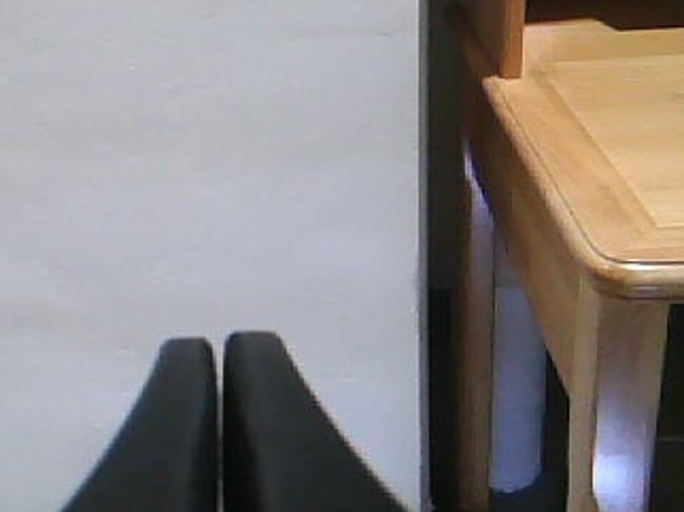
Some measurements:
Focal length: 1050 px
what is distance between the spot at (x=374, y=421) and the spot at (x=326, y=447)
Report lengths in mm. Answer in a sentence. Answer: The distance from the spot at (x=374, y=421) to the spot at (x=326, y=447) is 902 millimetres.
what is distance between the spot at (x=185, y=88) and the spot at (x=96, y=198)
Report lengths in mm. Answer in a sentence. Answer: The distance from the spot at (x=185, y=88) to the spot at (x=96, y=198) is 126 millimetres.
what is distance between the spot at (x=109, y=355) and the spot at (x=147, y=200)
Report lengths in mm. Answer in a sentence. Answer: The distance from the spot at (x=109, y=355) to the spot at (x=147, y=200) is 160 millimetres.
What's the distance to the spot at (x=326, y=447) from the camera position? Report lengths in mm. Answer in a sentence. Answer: The camera sees the spot at (x=326, y=447) at a depth of 95 millimetres.
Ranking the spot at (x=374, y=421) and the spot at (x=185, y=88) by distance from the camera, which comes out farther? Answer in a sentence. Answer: Between the spot at (x=374, y=421) and the spot at (x=185, y=88), the object deeper in the scene is the spot at (x=374, y=421).
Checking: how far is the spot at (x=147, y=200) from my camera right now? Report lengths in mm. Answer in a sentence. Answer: Judging by eye, the spot at (x=147, y=200) is 866 millimetres from the camera.
